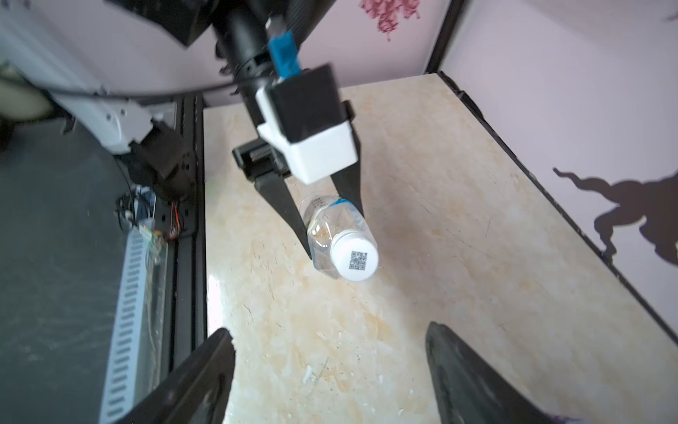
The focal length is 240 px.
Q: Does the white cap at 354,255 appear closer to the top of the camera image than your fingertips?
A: Yes.
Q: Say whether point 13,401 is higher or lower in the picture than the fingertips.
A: Lower.
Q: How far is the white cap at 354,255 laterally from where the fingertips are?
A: Right: 1.4 cm.
